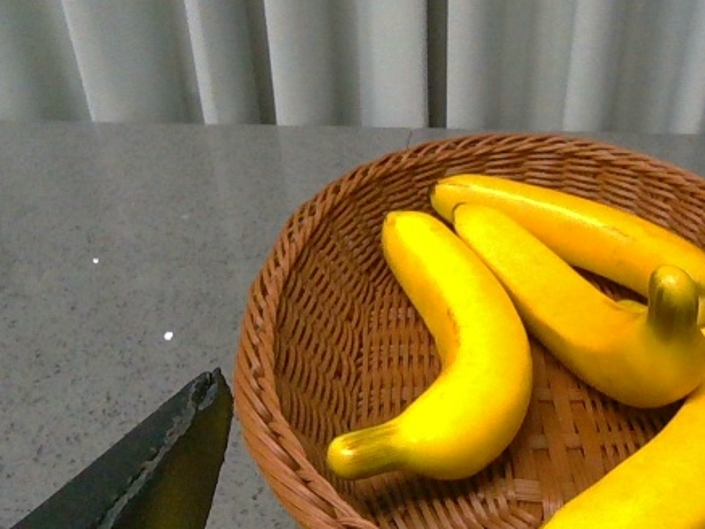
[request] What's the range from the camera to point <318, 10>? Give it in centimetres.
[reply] 61.3 cm.
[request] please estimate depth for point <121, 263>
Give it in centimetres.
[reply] 44.4 cm.
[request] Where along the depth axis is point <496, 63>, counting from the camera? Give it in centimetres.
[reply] 61.4 cm.
